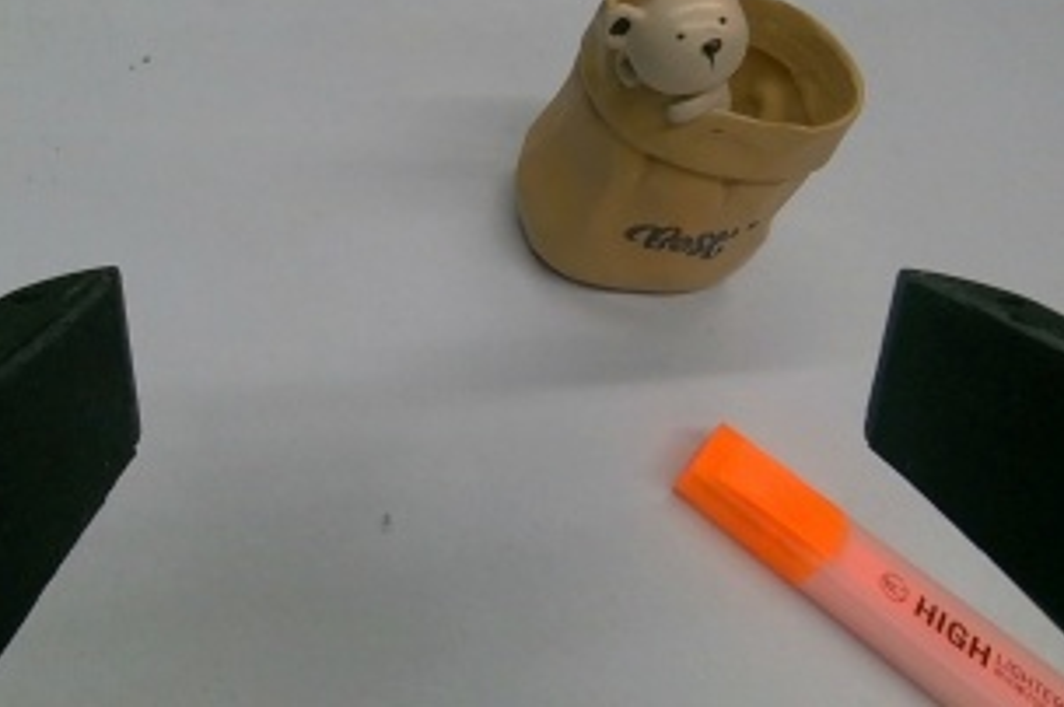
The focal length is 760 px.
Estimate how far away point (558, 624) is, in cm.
18.6
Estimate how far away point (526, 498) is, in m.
0.204
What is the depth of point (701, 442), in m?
0.224
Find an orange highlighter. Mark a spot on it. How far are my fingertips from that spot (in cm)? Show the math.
Where the fingertips would meet: at (515, 337), depth ≈ 11.4 cm
Orange highlighter: at (967, 663), depth ≈ 18.4 cm
Ahead = object depth - fingertip depth = 18.4 - 11.4 = 7.0 cm
Right of the fingertips ≈ 11.6 cm
Down from the fingertips ≈ 8.4 cm
Total distance = √(ahead² + right² + down²) = √(7.0² + 11.6² + 8.4²) = 15.9 cm
